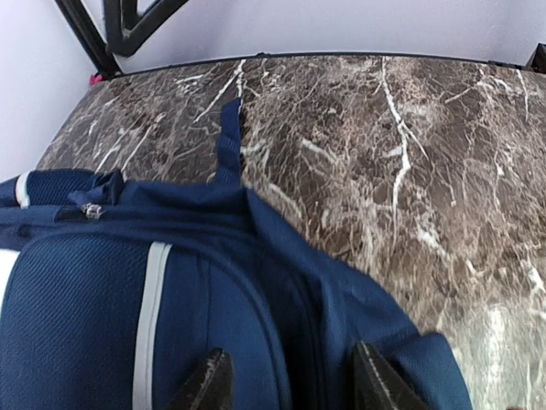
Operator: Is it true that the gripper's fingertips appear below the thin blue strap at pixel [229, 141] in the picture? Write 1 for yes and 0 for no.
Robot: 1.
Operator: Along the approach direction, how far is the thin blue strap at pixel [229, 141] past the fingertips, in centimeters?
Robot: 22.7 cm.
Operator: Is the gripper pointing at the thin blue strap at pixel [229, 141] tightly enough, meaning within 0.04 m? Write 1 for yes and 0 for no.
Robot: 0
